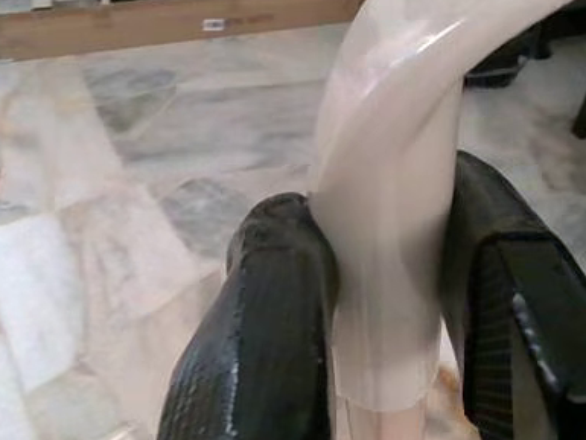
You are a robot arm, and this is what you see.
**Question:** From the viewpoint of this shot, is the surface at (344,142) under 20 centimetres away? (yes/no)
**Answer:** yes

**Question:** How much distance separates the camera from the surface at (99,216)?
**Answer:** around 118.1 centimetres

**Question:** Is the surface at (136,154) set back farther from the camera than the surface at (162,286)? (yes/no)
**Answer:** yes

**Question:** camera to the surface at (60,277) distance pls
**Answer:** around 107.3 centimetres

